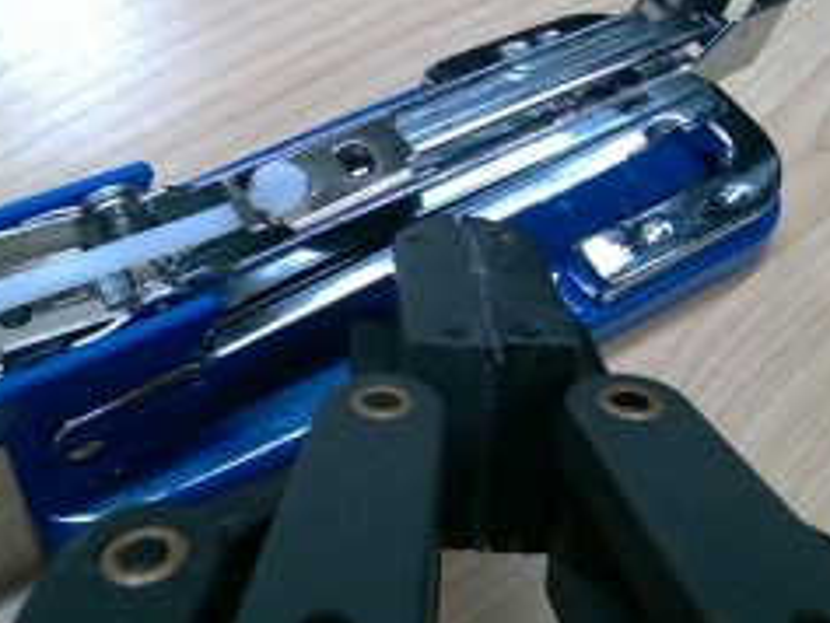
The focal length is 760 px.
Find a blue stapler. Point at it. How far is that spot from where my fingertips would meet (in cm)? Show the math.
Where the fingertips would meet: at (449, 287), depth ~ 11.2 cm
Blue stapler: at (99, 330), depth ~ 8.6 cm
Ahead = object depth - fingertip depth = 8.6 - 11.2 = -2.6 cm
Right of the fingertips ~ -4.2 cm
Down from the fingertips ~ 0.5 cm
Distance = sqrt(ahead**2 + right**2 + down**2) = sqrt((-2.6)**2 + (-4.2)**2 + 0.5**2) = 5.0 cm
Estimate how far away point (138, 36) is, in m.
0.161
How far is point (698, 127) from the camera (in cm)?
13.1
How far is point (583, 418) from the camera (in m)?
0.068
